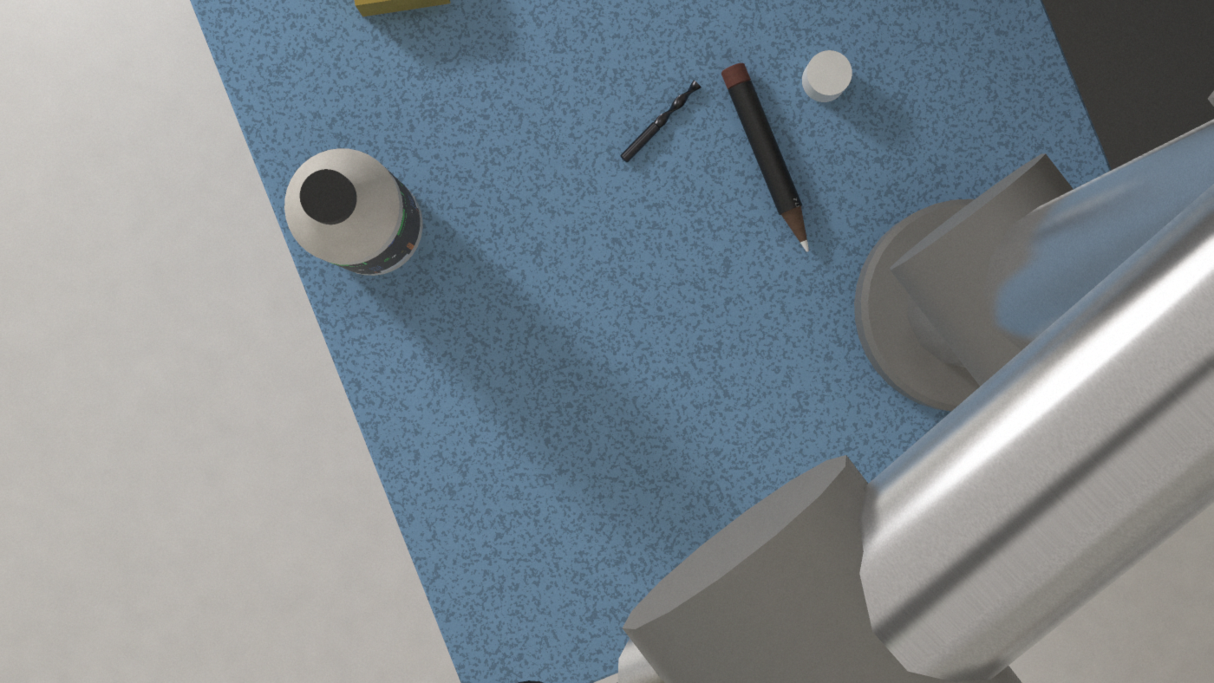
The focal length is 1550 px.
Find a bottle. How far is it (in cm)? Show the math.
Pixel: (353, 212)
Edges: (312, 254), (392, 175)
Size in the image = sqrt((392 - 312)**2 + (254 - 175)**2) = 112 px
True size ~ 6.6 cm
Depth = focal length * true size / size in the image = 1550 * 6.6 / 112 = 91.3 cm
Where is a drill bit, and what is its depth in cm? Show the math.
Pixel: (657, 124)
Edges: (622, 159), (697, 83)
Size in the image = sqrt((697 - 622)**2 + (159 - 83)**2) = 107 px
True size ~ 7.1 cm
Depth = focal length * true size / size in the image = 1550 * 7.1 / 107 = 102.9 cm
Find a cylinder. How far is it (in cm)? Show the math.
Pixel: (826, 76)
Edges: (812, 98), (841, 53)
Size in the image = sqrt((841 - 812)**2 + (98 - 53)**2) = 54 px
True size ~ 3.5 cm
Depth = focal length * true size / size in the image = 1550 * 3.5 / 54 = 100.5 cm
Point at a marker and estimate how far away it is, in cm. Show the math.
Pixel: (766, 148)
Edges: (731, 66), (807, 250)
Size in the image = sqrt((807 - 731)**2 + (250 - 66)**2) = 199 px
True size ~ 13.1 cm
Depth = focal length * true size / size in the image = 1550 * 13.1 / 199 = 102.0 cm
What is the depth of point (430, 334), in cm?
103.0
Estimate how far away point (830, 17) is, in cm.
103.4
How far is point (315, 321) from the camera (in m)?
1.908
